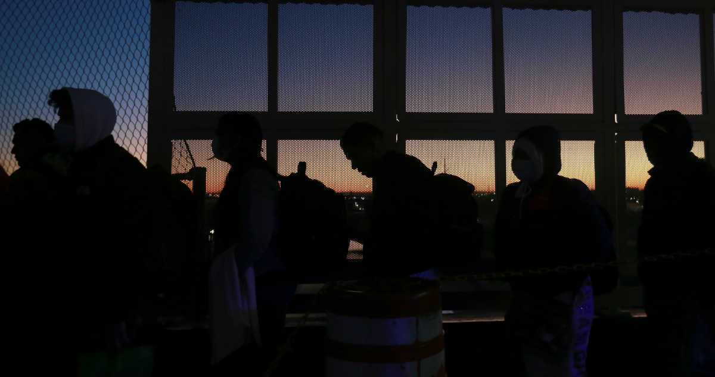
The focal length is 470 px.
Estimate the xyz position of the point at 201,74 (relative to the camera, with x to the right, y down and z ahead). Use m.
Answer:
(-1.50, -1.10, 4.54)

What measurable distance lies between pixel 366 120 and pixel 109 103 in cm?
267

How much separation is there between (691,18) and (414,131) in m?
3.26

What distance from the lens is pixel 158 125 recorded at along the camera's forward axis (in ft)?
14.7

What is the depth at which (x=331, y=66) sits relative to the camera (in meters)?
4.68

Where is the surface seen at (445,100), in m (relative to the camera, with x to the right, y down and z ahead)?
(0.90, -0.89, 4.77)

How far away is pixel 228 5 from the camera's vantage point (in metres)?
4.59

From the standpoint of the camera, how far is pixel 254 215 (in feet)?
7.78

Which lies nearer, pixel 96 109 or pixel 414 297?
pixel 414 297

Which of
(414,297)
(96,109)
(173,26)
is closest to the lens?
(414,297)

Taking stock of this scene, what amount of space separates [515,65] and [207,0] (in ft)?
10.3

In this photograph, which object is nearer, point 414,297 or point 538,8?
point 414,297

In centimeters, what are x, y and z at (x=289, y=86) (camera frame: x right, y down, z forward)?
(-67, -101, 465)

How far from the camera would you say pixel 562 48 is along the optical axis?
4895 mm

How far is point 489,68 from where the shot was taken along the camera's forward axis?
482cm

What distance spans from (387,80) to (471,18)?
1105 mm

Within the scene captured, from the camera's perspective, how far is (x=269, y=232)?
94.9 inches

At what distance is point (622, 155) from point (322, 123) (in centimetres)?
316

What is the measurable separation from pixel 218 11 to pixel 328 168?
6.11 ft

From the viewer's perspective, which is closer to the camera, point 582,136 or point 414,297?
point 414,297

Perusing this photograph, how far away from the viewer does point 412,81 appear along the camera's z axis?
470 cm

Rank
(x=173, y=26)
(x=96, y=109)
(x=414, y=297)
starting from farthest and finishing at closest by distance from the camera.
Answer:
(x=173, y=26), (x=96, y=109), (x=414, y=297)

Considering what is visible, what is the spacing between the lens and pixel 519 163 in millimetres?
2457
